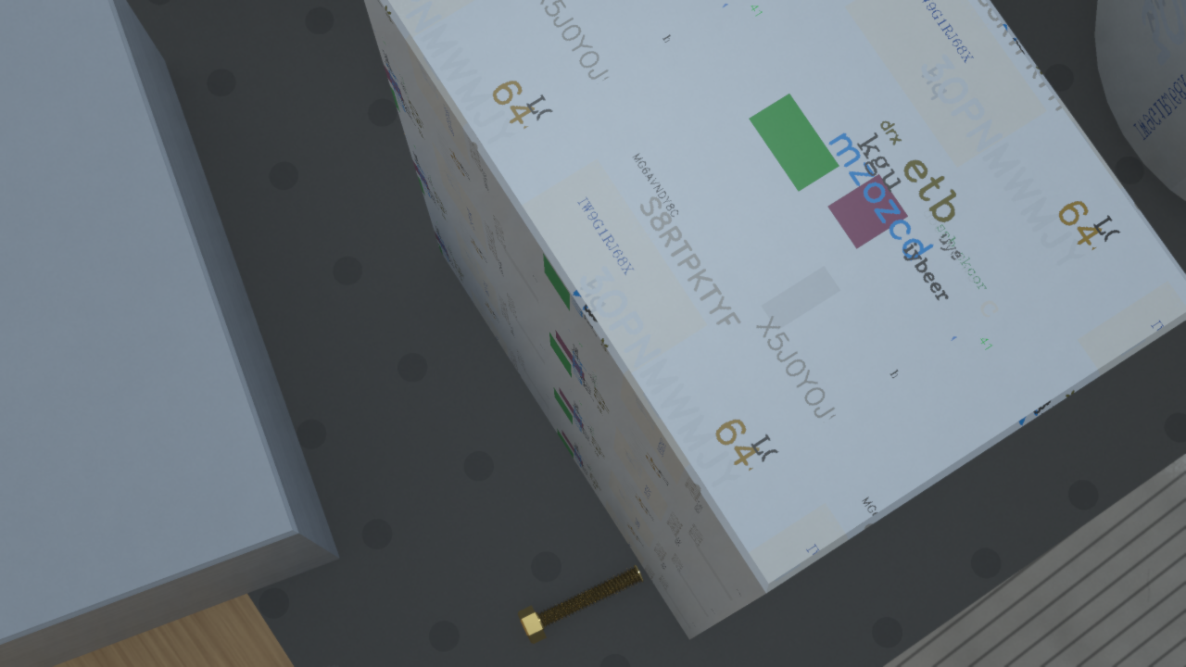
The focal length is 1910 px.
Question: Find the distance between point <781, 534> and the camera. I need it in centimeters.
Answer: about 23 cm

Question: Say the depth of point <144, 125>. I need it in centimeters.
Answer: about 35 cm

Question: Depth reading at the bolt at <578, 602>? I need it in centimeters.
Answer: about 39 cm

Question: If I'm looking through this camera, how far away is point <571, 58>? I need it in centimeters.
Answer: about 24 cm

